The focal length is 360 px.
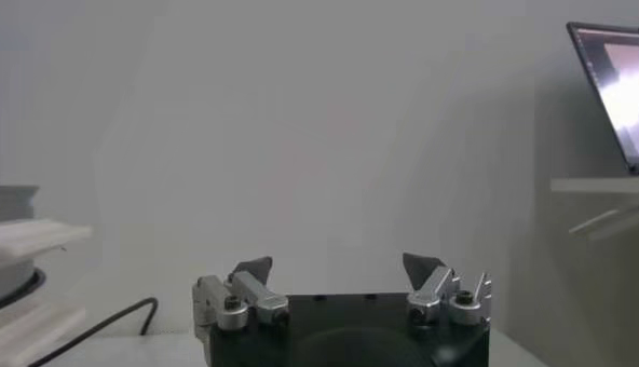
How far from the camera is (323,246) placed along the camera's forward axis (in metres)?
0.54

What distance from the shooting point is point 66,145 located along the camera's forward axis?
1.670ft

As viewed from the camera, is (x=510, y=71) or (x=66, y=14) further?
(x=510, y=71)

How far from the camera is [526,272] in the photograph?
1.911ft

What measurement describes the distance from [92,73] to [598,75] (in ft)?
2.38

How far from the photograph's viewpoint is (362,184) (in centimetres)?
54.9

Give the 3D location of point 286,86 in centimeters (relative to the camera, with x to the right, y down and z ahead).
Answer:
(-4.9, -14.4, 53.4)

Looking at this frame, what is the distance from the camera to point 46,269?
0.51m

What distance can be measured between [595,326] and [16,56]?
100.0 centimetres

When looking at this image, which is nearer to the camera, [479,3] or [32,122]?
[32,122]

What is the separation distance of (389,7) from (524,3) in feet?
0.76

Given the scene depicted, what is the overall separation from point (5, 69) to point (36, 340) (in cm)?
46.4

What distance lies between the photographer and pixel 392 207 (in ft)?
1.82

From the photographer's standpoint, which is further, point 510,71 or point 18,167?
point 510,71

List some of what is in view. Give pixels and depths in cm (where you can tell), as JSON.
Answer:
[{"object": "laptop", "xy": [630, 91], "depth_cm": 49.8}, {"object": "power cable", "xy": [103, 324]}]

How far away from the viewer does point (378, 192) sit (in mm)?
552

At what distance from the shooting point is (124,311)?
18.27 inches

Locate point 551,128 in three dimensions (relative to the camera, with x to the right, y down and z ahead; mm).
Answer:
(390, -91, 584)
